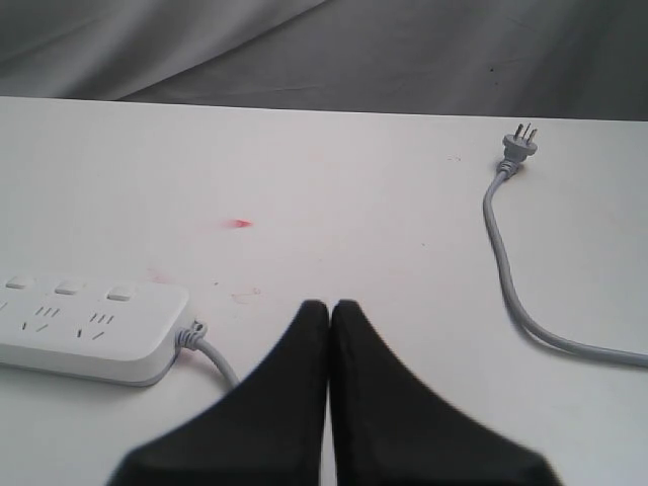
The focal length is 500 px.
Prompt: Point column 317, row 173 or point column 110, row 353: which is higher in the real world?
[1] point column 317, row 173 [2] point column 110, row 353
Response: [2] point column 110, row 353

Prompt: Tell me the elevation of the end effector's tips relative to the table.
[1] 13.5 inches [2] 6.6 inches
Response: [2] 6.6 inches

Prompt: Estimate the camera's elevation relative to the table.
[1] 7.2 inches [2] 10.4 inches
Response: [2] 10.4 inches

